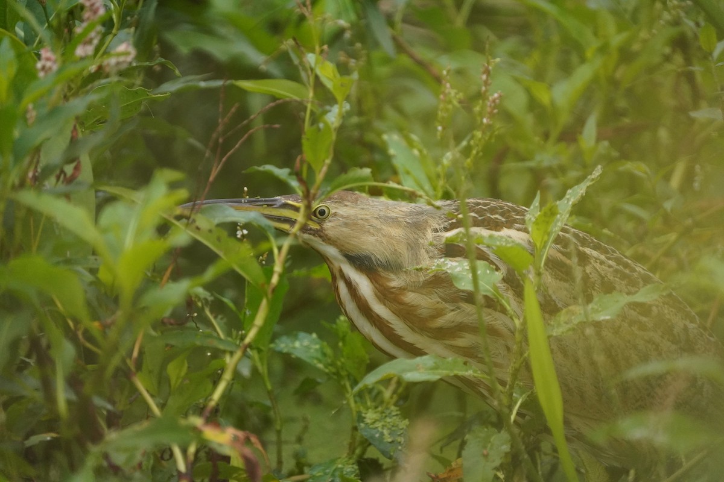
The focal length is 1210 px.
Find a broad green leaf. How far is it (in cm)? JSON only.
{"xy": [420, 370], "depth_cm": 69.9}
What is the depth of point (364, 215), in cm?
91.9
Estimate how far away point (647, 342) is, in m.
0.905
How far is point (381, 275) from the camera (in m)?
0.907
